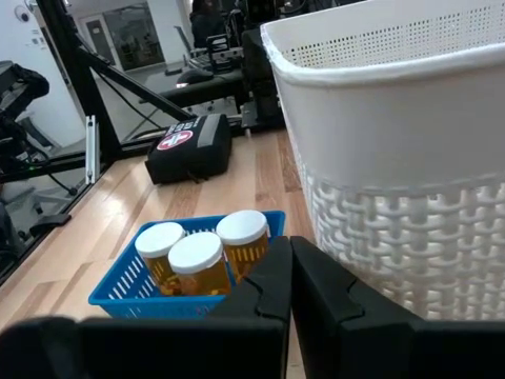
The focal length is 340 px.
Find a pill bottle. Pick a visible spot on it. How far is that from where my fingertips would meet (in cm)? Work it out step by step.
Where the fingertips would meet: at (290, 250), depth: about 10.9 cm
Pill bottle: at (197, 253), depth: about 27.9 cm
Ahead = object depth - fingertip depth = 27.9 - 10.9 = 17.0 cm
Right of the fingertips: about -6.0 cm
Down from the fingertips: about 3.1 cm
Total distance = sqrt(ahead^2 + right^2 + down^2) = sqrt(17.0^2 + (-6.0)^2 + 3.1^2) = 18.3 cm
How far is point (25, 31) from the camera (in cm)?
417.9
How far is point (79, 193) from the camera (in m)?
0.647
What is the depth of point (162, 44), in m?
4.359
